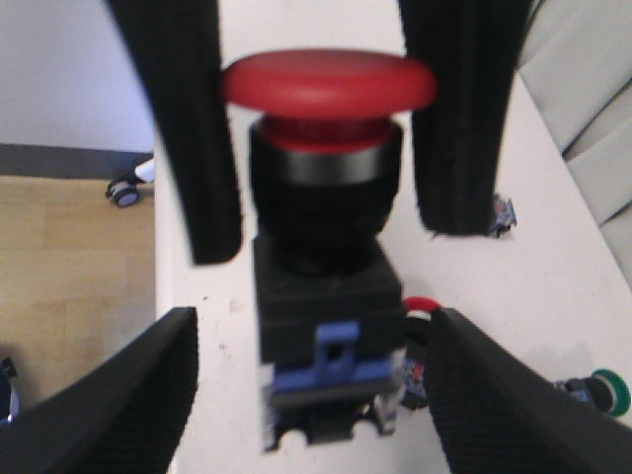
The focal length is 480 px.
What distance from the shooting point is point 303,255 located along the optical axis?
0.11 metres

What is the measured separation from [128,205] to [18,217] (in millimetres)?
217

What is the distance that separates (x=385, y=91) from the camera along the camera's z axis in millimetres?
76

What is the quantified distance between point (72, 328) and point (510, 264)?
0.85 meters

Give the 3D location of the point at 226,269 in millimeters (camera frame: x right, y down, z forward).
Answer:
(-75, 34, 390)

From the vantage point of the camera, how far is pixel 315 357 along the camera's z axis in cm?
11.5

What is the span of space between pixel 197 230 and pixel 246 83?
31 mm

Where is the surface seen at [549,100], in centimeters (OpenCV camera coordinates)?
(30.3, -16.7, 64.3)

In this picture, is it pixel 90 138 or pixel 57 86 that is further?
pixel 90 138

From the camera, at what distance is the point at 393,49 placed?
0.61 metres

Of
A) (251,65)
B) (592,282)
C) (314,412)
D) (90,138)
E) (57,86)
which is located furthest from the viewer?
(90,138)

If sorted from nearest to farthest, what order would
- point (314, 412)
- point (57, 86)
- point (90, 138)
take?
point (314, 412), point (57, 86), point (90, 138)

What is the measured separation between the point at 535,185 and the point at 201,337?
42.1cm

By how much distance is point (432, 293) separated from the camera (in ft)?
1.47

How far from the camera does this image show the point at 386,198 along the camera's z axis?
0.348 ft

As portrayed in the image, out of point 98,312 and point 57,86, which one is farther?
point 98,312

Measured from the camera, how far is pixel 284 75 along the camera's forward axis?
79 millimetres

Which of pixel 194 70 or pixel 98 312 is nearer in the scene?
pixel 194 70

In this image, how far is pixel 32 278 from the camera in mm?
991

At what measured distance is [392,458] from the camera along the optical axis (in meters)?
0.36

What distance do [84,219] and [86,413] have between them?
3.634ft

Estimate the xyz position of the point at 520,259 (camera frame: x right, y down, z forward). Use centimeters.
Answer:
(20.9, 3.4, 50.5)

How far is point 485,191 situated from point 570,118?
2.027 feet
